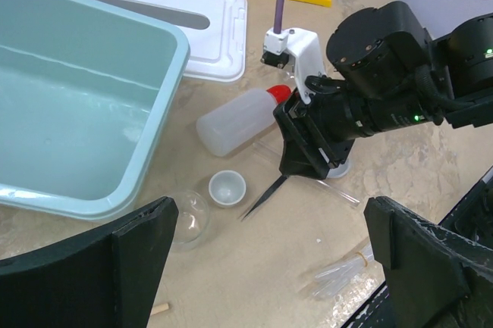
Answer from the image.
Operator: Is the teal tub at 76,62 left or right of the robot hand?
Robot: Left, judging by the image.
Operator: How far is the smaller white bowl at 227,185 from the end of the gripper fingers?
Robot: Estimated at 270 mm.
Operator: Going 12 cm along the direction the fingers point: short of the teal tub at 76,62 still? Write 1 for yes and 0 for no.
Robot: 1
